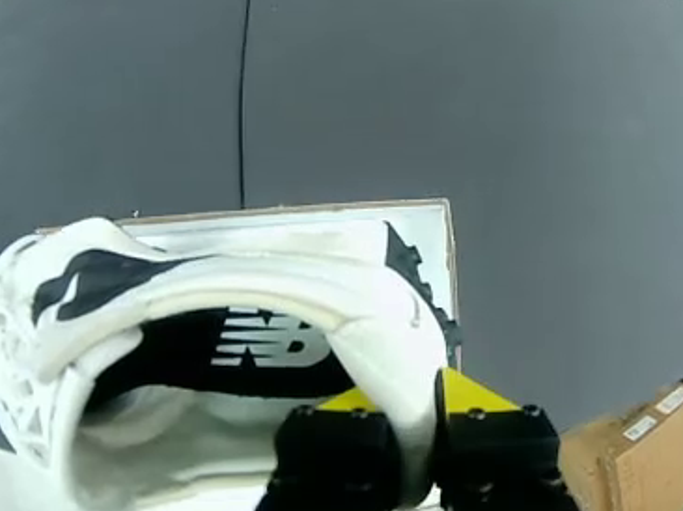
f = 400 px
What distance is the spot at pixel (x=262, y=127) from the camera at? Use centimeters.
That's 39.0 cm.
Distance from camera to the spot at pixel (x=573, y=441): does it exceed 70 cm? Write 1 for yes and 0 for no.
1
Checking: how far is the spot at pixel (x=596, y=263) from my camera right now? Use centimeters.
It's roughly 42.3 cm from the lens.
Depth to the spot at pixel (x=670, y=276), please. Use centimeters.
The camera is 43.4 cm from the spot at pixel (x=670, y=276).
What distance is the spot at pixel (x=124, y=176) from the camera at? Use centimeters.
Roughly 38.5 cm from the viewpoint.
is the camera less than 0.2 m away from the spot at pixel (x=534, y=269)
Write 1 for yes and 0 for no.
0
